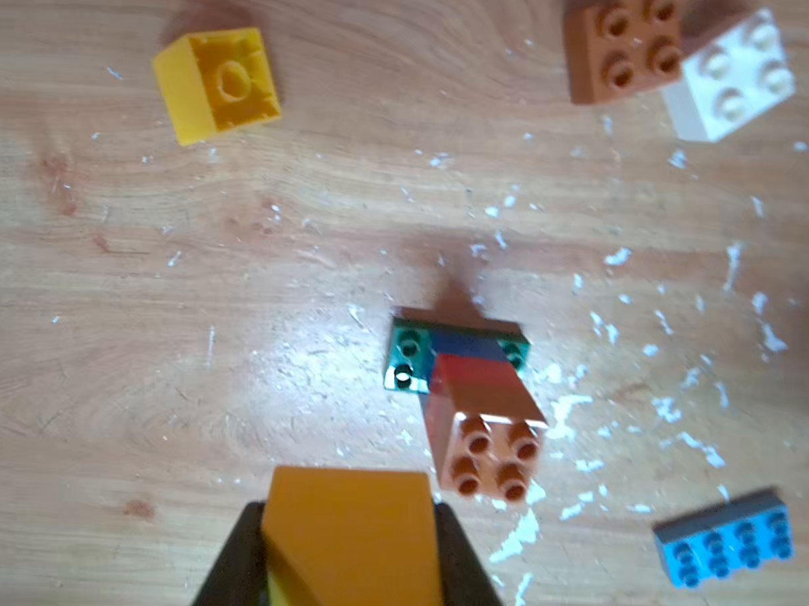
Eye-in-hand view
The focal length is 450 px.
Starting above the yellow brick at (213, 73), does the gripper need to move left in the image to reach the blue brick at (724, 540)?
no

Suppose the yellow brick at (213, 73) is rotated so it points at the blue brick at (724, 540). Does it then point right or left in the camera's view?
right

If the photo is revealed on screen with a downward wipe, which of the blue brick at (724, 540) or the yellow brick at (213, 73) shows up first?
the yellow brick

